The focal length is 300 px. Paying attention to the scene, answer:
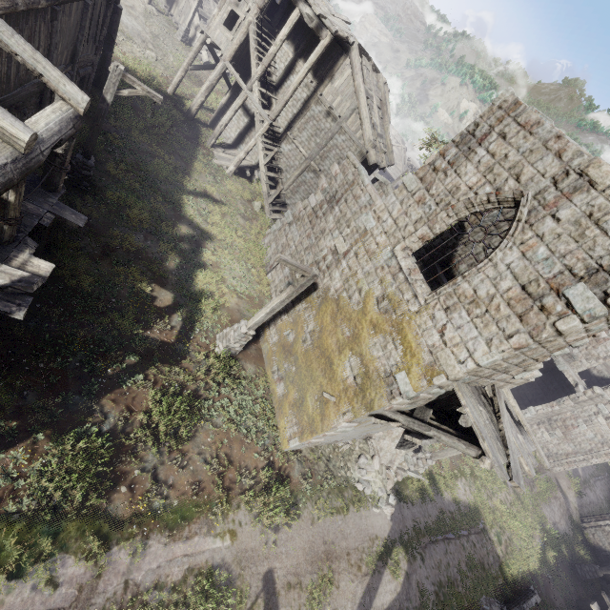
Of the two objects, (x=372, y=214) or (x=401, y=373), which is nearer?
(x=401, y=373)

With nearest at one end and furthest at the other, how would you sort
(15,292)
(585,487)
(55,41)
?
(15,292), (55,41), (585,487)

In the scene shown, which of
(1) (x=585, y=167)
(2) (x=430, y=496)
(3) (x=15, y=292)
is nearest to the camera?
(3) (x=15, y=292)

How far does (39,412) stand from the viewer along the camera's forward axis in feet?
24.6

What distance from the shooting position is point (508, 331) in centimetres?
677

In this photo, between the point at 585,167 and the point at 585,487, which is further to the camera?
the point at 585,487

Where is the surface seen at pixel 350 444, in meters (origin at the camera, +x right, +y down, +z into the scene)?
(1.89, 5.82, 12.70)

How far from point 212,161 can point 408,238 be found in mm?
16081

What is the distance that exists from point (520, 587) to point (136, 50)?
38.9 m

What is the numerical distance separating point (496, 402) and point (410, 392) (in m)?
3.19

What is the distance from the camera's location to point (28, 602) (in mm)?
5625

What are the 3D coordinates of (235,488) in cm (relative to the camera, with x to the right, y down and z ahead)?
(-209, 555, 923)

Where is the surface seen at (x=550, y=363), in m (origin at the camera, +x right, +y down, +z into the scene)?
(18.81, 4.49, 23.38)

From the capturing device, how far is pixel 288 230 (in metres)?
15.9

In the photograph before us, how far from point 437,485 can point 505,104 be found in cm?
1579

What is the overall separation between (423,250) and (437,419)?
22.2ft

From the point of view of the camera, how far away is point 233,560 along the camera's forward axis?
803 cm

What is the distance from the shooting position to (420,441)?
7.45 metres

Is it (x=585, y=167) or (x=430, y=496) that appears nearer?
(x=585, y=167)

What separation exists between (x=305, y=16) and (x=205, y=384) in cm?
1909

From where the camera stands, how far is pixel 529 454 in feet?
29.4

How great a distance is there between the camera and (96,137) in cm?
1077

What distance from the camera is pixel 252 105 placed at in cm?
2088
